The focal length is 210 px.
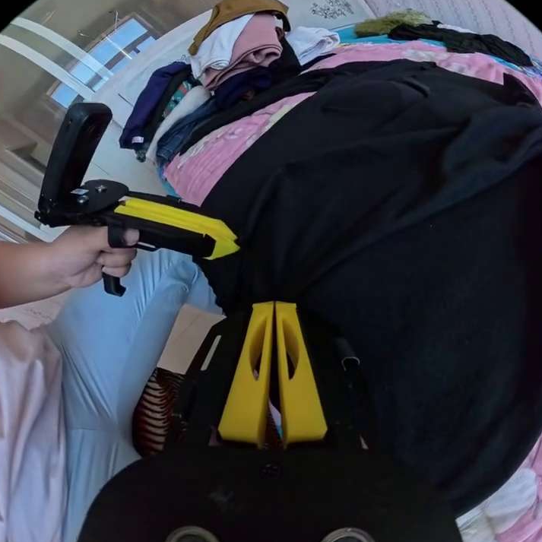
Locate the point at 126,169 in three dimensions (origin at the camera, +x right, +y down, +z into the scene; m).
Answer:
(-1.084, -0.811, 1.340)

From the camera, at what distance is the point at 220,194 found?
38.4 centimetres

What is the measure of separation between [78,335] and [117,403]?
0.502 feet

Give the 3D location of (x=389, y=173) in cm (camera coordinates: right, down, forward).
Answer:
(13.1, -11.3, 20.9)

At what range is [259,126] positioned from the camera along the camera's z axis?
0.449 m

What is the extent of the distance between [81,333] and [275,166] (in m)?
0.461

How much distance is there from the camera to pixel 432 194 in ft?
0.543

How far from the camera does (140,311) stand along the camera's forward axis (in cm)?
39.4

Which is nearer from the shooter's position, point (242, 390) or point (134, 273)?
point (242, 390)

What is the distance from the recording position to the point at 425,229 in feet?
0.540

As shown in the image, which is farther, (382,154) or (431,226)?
(382,154)

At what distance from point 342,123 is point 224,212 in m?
0.240

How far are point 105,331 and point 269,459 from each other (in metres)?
0.434

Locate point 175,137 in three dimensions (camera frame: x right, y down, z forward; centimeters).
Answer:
(-43.4, -63.1, 84.7)

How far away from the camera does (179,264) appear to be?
517 millimetres

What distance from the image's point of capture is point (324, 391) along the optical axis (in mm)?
65

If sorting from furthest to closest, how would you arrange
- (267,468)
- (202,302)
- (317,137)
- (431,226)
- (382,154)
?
(202,302), (317,137), (382,154), (431,226), (267,468)

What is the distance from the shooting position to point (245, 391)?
66mm

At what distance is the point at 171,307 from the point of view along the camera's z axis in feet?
1.533

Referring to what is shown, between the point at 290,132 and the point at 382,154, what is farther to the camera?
the point at 290,132

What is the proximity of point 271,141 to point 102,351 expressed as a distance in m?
0.491

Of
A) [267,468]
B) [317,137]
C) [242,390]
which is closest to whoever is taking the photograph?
[267,468]

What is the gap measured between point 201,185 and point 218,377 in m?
0.503
